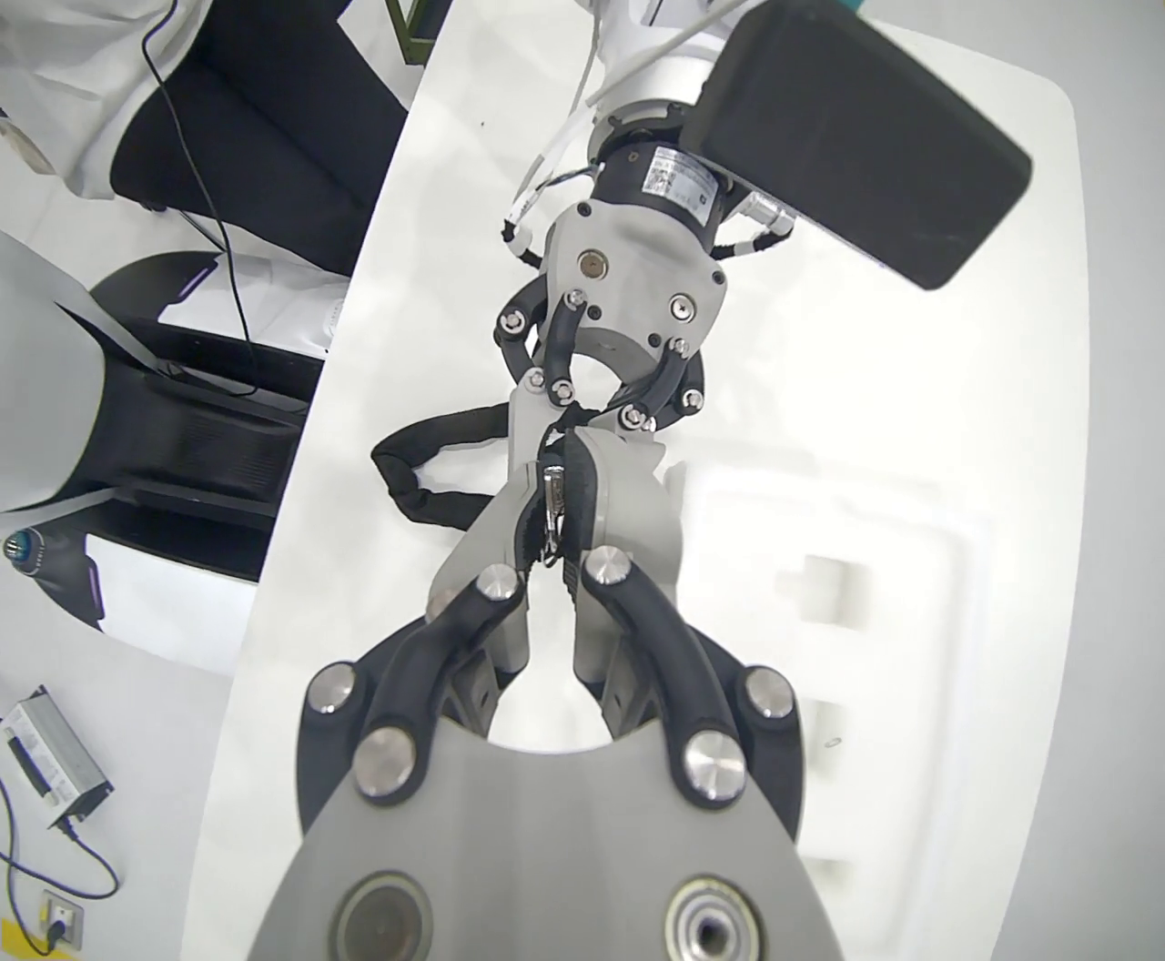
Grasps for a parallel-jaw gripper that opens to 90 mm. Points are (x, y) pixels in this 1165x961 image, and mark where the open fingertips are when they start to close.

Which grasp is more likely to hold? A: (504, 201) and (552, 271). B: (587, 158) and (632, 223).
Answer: A

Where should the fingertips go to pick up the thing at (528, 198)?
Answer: [[512, 197], [558, 252]]

